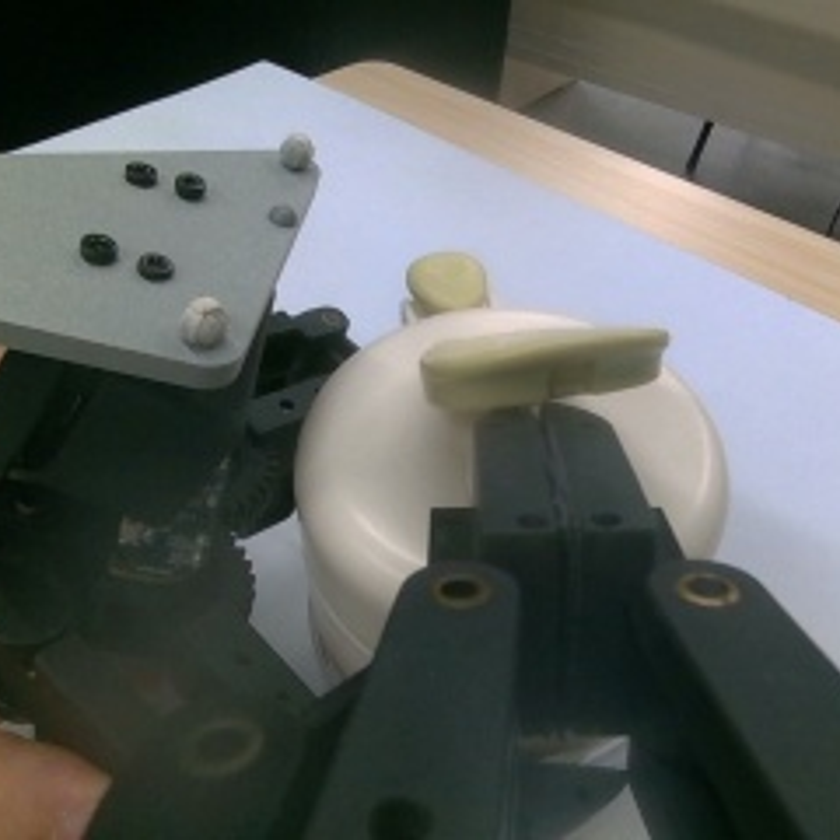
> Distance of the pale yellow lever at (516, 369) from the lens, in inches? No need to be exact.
~4 in
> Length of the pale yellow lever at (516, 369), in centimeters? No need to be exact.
~3 cm
